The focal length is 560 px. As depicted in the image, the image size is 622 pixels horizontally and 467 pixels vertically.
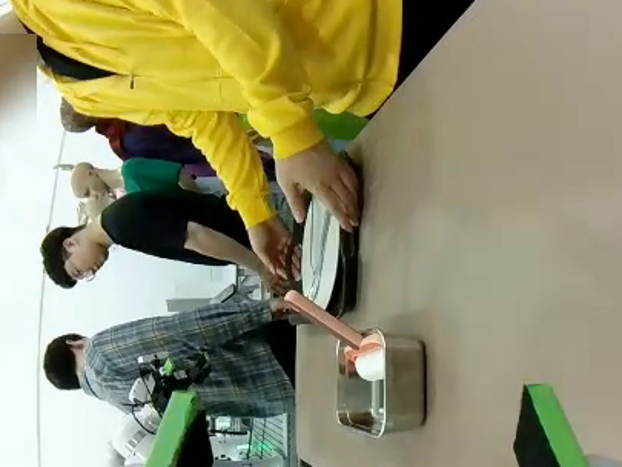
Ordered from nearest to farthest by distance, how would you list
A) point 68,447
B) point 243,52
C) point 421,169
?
point 421,169
point 243,52
point 68,447

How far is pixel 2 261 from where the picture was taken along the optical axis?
15.032 ft

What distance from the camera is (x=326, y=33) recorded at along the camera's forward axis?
848mm

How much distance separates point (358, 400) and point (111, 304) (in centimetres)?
442.0

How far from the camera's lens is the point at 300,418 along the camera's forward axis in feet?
3.838

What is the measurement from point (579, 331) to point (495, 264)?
5.29 inches

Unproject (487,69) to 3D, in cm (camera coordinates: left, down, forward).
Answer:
(-18.1, -17.3, 54.6)

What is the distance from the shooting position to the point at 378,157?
837mm

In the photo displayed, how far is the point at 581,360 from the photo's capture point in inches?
14.65

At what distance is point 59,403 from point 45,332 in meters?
0.634

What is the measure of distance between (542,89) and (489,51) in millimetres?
114

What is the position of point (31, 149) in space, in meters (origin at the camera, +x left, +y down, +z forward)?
(2.685, -0.813, 4.852)

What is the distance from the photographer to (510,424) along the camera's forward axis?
0.450 metres

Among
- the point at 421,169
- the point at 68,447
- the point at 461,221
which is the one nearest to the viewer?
the point at 461,221

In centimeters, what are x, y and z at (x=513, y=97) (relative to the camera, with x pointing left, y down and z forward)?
(-19.0, -13.1, 49.4)

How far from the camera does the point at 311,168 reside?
0.856 metres

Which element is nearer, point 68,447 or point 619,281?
point 619,281

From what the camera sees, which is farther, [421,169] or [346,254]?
[346,254]

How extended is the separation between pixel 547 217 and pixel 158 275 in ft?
15.619

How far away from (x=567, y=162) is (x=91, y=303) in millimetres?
4875

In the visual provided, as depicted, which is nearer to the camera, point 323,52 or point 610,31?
point 610,31

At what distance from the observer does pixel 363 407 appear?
2.473 feet

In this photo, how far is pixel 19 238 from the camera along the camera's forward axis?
183.88 inches
